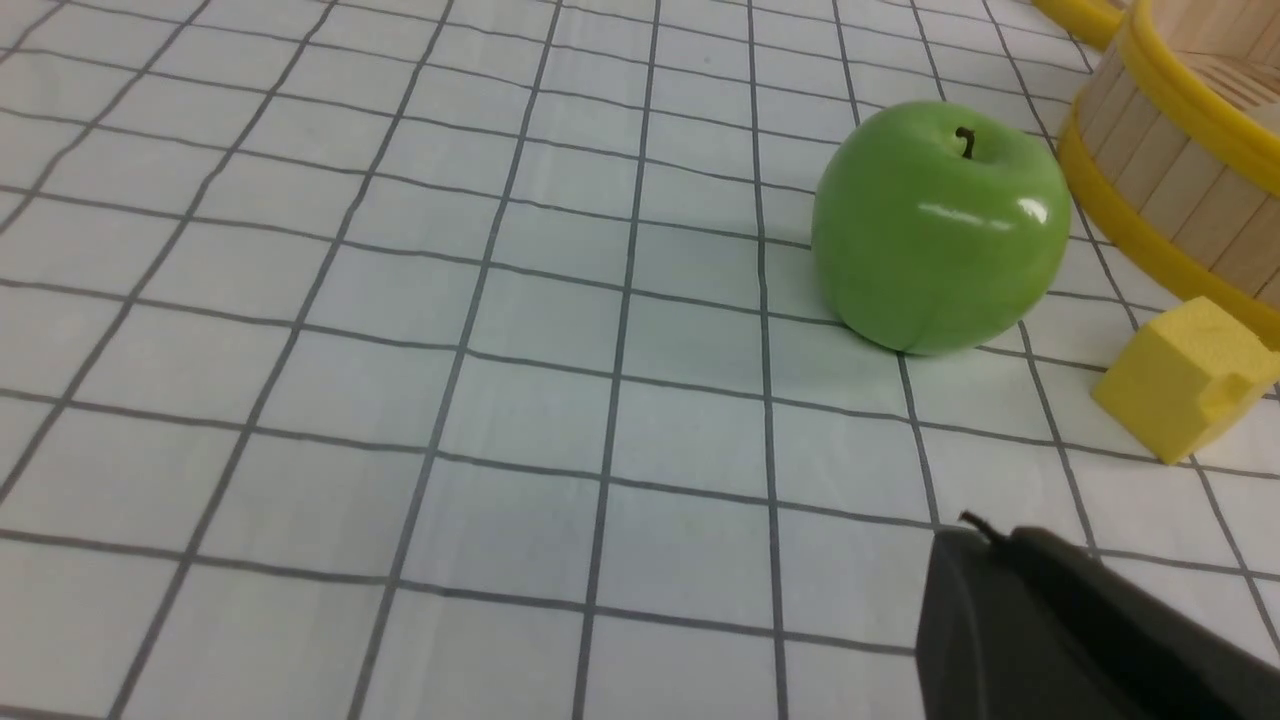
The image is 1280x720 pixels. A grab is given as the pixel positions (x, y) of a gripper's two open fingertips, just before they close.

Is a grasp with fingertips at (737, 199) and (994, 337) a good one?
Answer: No

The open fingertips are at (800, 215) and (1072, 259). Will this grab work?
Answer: Yes

